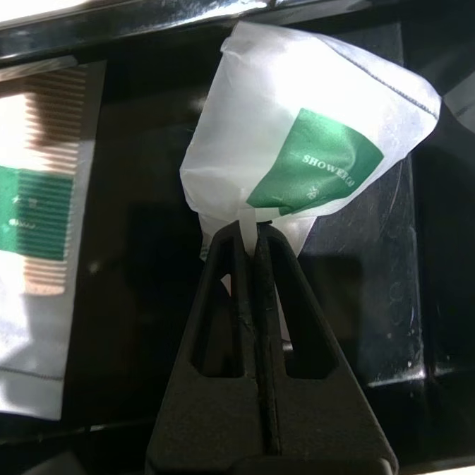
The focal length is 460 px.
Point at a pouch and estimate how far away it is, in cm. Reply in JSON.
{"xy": [305, 151], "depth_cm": 10.8}
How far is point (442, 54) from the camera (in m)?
0.125
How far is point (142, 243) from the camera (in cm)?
15.7
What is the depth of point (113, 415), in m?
0.173
